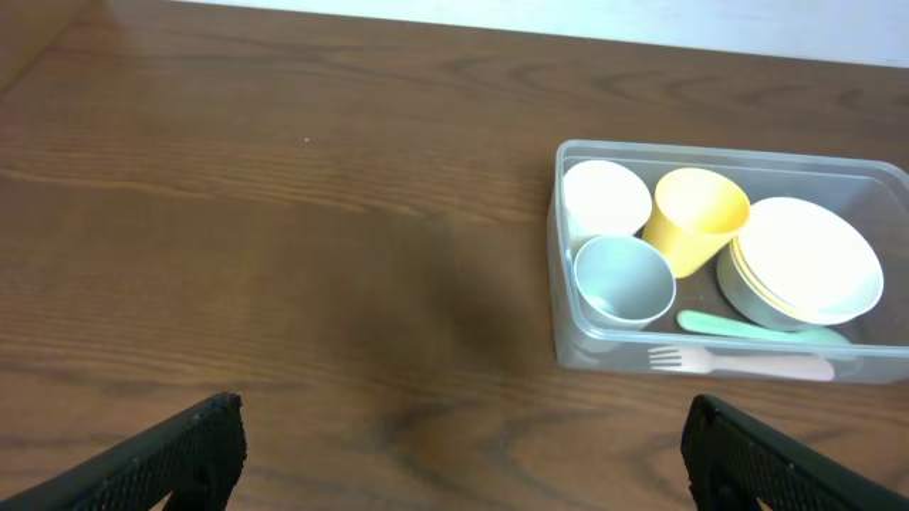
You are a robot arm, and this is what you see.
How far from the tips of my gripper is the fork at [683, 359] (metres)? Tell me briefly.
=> The fork at [683, 359] is 0.31 m away.
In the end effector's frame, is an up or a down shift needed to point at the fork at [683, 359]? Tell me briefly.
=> Shift down.
